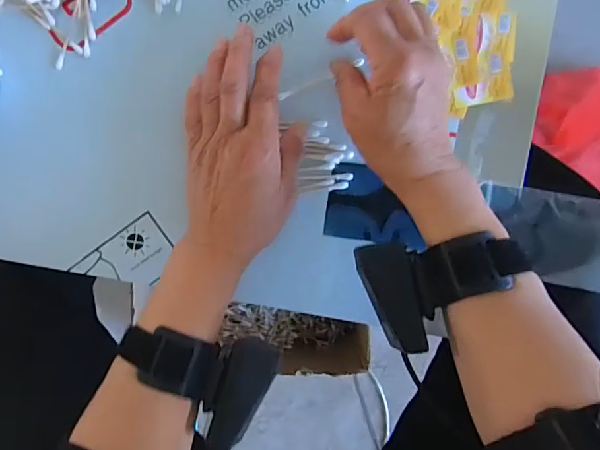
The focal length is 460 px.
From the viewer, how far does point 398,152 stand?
29.4 cm

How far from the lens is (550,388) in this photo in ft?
0.851

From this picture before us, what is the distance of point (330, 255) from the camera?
14.84 inches

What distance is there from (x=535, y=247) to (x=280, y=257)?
0.628ft

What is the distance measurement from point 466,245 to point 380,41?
0.436 feet

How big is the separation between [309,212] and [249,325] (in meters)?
0.431

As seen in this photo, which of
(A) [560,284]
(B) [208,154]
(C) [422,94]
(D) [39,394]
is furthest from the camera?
(D) [39,394]

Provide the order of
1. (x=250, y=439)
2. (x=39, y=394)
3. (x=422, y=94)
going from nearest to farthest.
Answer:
(x=422, y=94) < (x=39, y=394) < (x=250, y=439)

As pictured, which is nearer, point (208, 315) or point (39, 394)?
point (208, 315)

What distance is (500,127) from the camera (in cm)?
37.2

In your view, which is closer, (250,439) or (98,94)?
(98,94)

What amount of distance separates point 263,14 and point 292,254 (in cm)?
19.1

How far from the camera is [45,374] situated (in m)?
0.424

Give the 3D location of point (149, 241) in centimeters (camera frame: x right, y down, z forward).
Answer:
(-12.3, 1.2, 36.8)

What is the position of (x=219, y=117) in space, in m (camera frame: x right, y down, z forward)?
(-0.058, -0.077, 0.322)

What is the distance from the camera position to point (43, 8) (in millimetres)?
334

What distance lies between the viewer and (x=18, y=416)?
0.399m

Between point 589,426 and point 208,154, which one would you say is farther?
point 208,154

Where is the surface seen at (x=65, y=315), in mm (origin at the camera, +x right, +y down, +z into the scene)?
(-232, 89, 446)

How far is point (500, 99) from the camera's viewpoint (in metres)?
0.365

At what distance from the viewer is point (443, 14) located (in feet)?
1.164

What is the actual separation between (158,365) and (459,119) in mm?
283

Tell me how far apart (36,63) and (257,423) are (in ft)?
2.304
